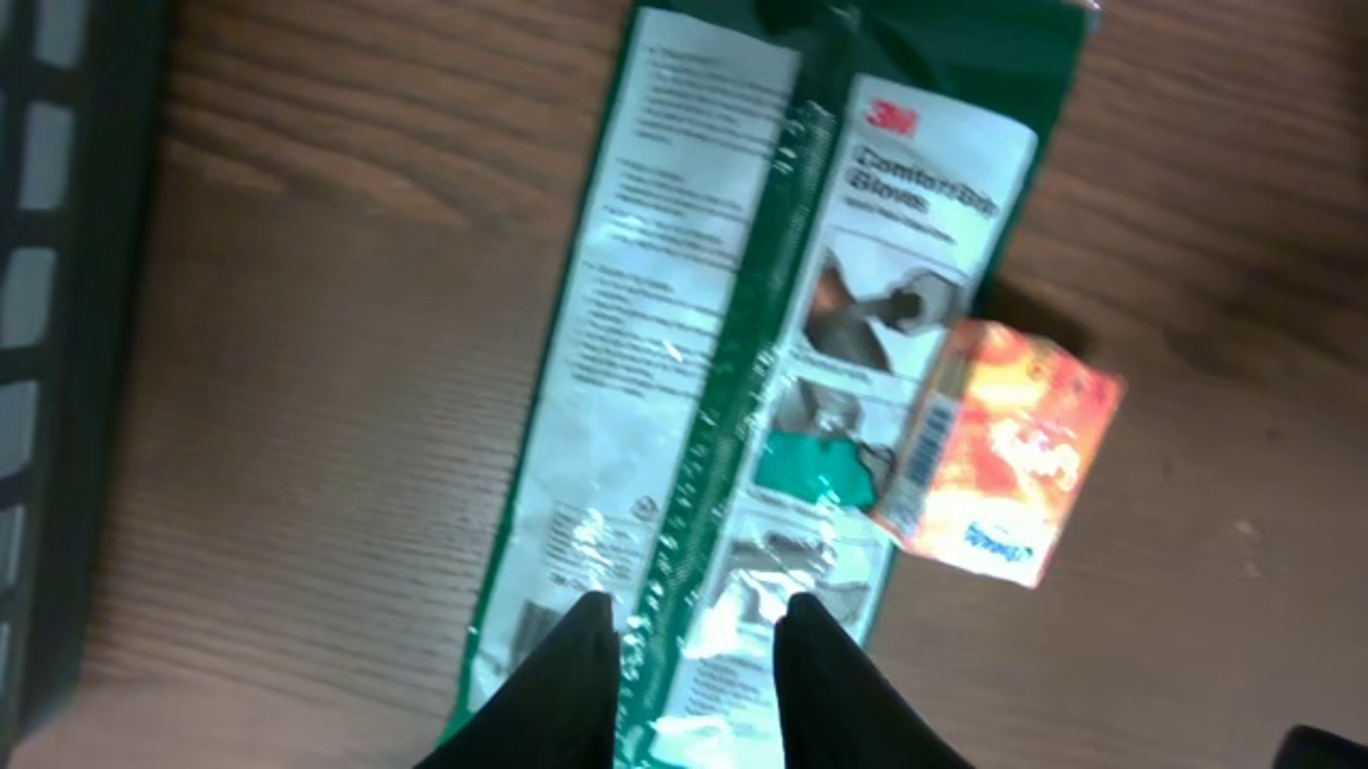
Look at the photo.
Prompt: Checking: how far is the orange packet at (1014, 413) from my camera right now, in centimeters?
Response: 21.1 centimeters.

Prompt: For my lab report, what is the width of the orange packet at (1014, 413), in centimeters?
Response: 5.7 centimeters.

